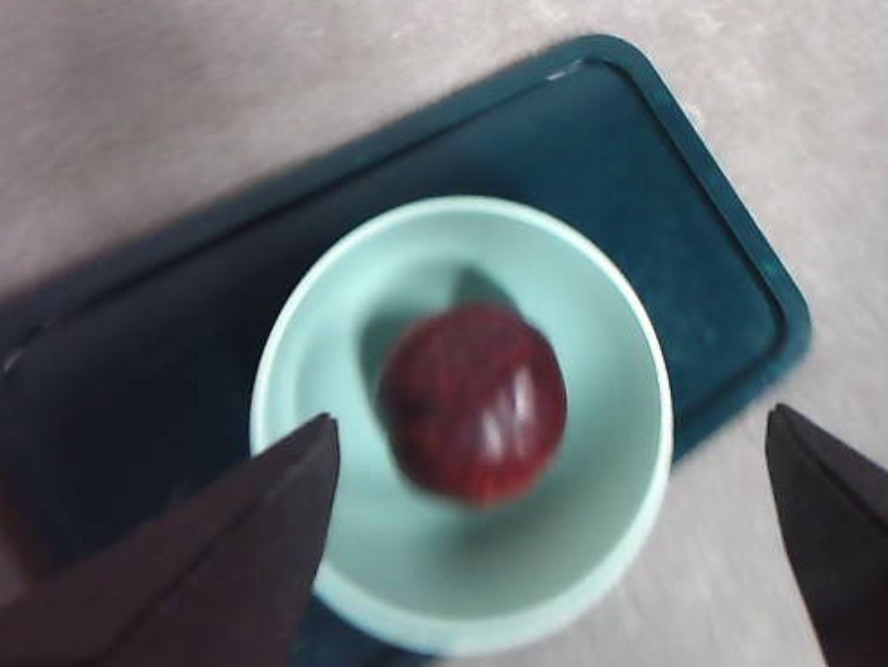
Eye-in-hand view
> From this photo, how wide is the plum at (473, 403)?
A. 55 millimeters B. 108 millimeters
A
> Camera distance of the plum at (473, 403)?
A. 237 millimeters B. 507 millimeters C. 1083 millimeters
A
